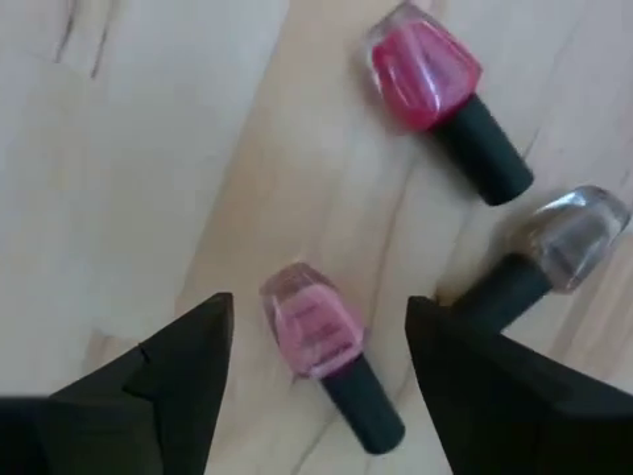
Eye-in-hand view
- If the red bottle at (425,67) were stacked directly on top of the pink nail polish bottle at (315,325), which way would the red bottle at (425,67) have to shift sideways in the image: left or right?
= left
- Does moving the red bottle at (425,67) to the image centre require increasing its x-coordinate?
= no
